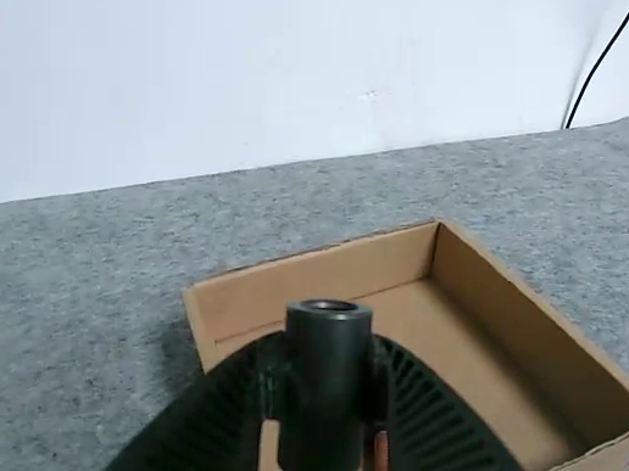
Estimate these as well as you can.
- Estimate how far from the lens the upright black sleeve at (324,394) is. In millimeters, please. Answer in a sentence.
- The upright black sleeve at (324,394) is at a depth of 113 mm.
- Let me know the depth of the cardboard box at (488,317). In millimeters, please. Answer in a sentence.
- The cardboard box at (488,317) is at a depth of 275 mm.
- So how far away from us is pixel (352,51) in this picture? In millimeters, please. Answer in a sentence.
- Measured from the camera, pixel (352,51) is 424 mm away.
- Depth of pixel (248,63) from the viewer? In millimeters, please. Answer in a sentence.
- Relative to the camera, pixel (248,63) sits at a depth of 412 mm.
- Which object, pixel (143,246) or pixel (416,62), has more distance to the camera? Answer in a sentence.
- In this photo, of pixel (143,246) and pixel (416,62), the more distant one is pixel (416,62).
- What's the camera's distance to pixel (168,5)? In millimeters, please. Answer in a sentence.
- Relative to the camera, pixel (168,5) sits at a depth of 381 mm.
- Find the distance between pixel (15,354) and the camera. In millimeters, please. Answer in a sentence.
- The depth of pixel (15,354) is 291 mm.
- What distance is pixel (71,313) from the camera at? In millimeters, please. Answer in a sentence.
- From where the picture was taken, pixel (71,313) is about 316 mm away.
